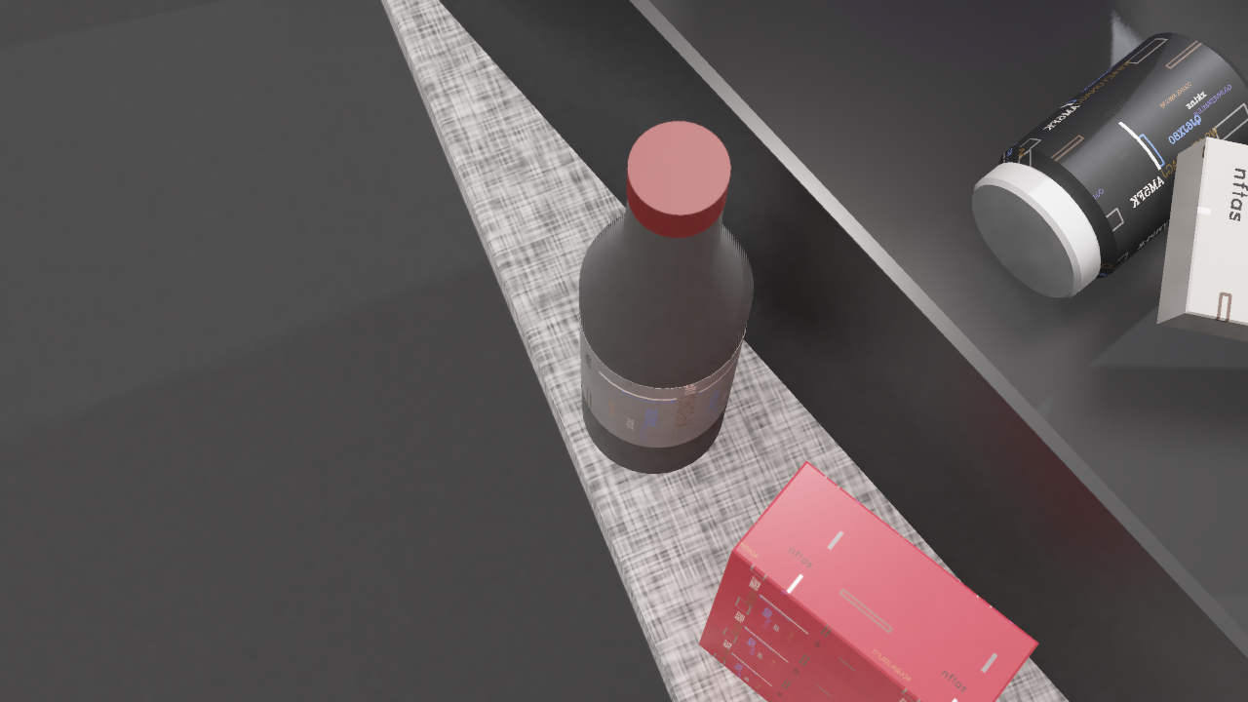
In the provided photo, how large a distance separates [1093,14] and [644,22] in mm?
285

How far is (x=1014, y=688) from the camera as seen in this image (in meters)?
0.671

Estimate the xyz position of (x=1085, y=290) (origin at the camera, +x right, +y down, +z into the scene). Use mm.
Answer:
(199, -26, 725)

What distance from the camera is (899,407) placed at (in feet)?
2.016

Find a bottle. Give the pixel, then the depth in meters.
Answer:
(664,306), 0.543 meters

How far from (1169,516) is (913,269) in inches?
5.80

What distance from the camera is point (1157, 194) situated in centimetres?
67.8

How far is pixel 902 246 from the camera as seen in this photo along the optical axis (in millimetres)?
730

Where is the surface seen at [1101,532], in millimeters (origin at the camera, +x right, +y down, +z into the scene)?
(152, 58, 537)

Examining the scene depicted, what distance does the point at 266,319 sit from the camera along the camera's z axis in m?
1.502

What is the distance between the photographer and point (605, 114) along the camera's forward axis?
2.221 ft

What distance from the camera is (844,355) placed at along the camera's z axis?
0.627 meters

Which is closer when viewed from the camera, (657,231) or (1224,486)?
(657,231)

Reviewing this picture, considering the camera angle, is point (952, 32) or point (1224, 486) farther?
point (952, 32)

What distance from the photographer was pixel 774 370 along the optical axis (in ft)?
2.331

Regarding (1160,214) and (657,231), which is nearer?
(657,231)

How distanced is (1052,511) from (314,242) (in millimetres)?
1068

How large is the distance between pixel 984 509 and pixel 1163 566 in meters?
0.101
